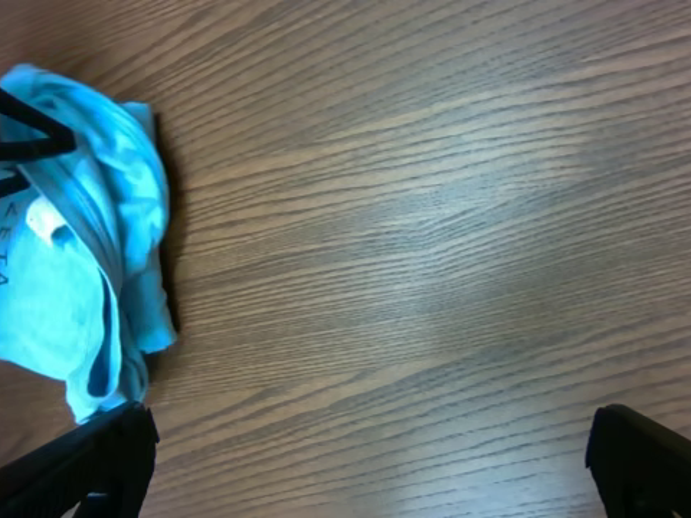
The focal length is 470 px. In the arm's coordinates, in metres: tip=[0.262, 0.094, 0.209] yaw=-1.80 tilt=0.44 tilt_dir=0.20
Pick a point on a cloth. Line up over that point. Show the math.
Cloth: pixel (56, 294)
Going straight down, the gripper lands at: (437, 300)
Offset right in the picture ≈ -0.248 m
Offset up in the picture ≈ 0.003 m
Picture right, in the arm's axes = (cos(yaw), sin(yaw)) = (cos(-1.80), sin(-1.80)) = (-0.227, -0.974)
Picture up, in the arm's axes = (-sin(yaw), cos(yaw)) = (0.974, -0.227)
Move = offset right * picture right + offset up * picture up = -0.248 * (-0.227, -0.974) + 0.003 * (0.974, -0.227) = (0.059, 0.241) m
Goal = tip + move = (0.262, 0.094) + (0.059, 0.241) = (0.321, 0.335) m
Length of the move = sqrt(0.059^2 + 0.241^2) = 0.248 m
Lined up already (within 0.02 m)? 0.248 >= 0.02, so no
